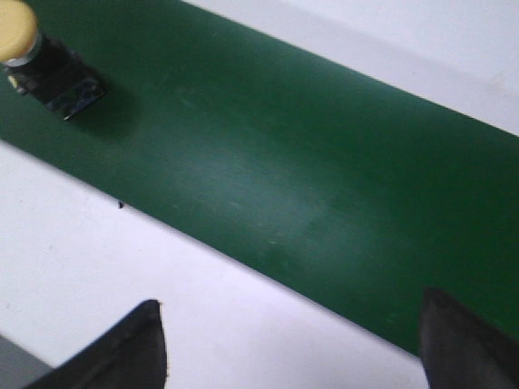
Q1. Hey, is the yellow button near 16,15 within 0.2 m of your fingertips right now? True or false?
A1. false

